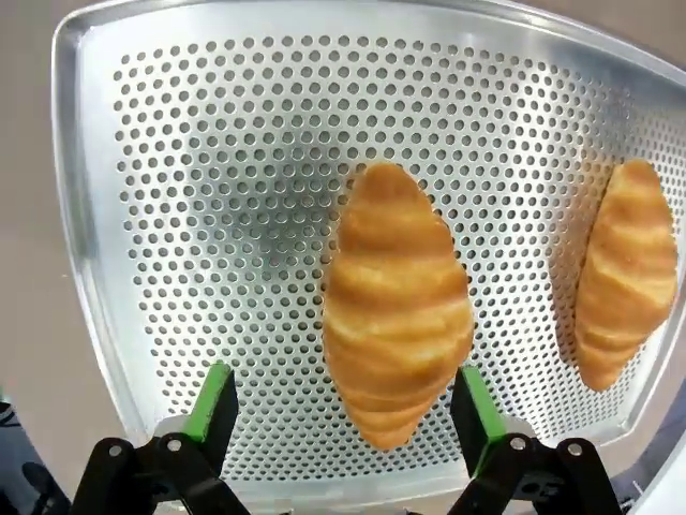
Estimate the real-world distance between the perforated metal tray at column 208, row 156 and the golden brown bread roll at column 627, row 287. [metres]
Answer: 0.213 metres
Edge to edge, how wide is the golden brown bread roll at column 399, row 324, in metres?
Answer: 0.061 metres
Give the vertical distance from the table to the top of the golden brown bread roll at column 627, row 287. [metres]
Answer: 0.052 metres
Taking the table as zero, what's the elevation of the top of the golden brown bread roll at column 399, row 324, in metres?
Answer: 0.049 metres
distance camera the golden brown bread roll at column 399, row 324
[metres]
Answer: 0.146 metres
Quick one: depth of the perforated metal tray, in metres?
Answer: 0.157 metres
